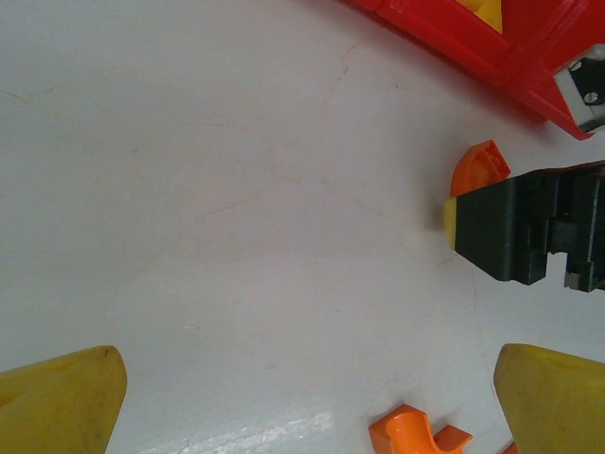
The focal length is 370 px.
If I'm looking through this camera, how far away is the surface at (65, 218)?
161 millimetres
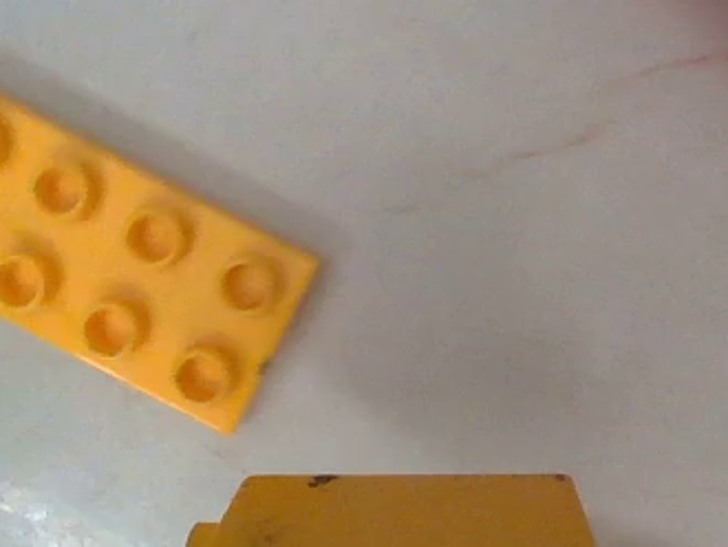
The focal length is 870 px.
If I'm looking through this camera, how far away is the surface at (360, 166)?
141 millimetres
